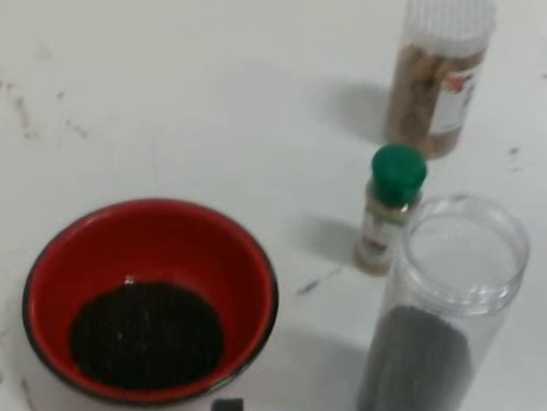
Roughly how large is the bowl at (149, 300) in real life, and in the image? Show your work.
True size ≈ 15.4 cm
Edges: (24, 302), (277, 302)
Size in the image = 277 - 24 = 253 px
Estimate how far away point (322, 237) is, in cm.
63.0
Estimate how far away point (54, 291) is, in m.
0.54
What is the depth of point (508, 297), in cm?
40.9
